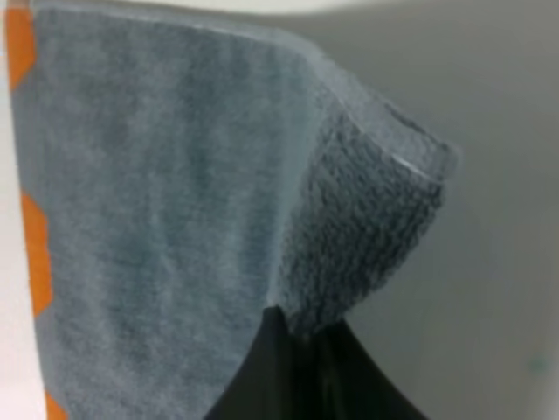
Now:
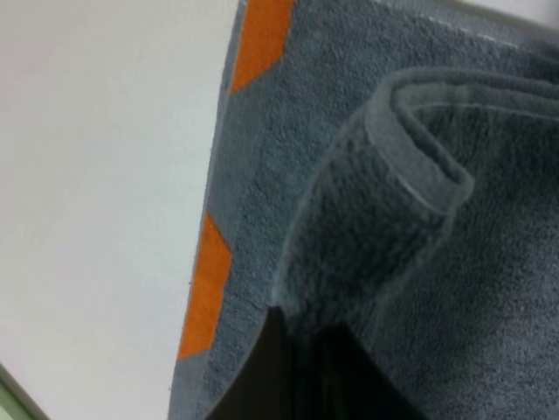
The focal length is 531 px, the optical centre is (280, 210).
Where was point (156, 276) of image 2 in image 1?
out of view
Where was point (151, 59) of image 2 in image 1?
out of view
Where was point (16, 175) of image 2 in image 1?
out of view
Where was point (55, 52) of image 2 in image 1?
out of view
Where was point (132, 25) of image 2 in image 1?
out of view
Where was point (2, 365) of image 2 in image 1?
out of view
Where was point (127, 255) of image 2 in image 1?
out of view
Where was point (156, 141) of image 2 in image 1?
out of view
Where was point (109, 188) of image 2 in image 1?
out of view
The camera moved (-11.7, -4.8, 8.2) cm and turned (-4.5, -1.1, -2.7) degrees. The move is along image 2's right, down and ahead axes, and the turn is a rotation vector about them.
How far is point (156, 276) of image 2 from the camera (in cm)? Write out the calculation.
Same point in image 1: out of view, so can't triangulate
Depth ≈ 27.7 cm
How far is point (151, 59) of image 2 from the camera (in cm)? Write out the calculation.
Same point in image 1: out of view, so can't triangulate
Depth ≈ 23.2 cm
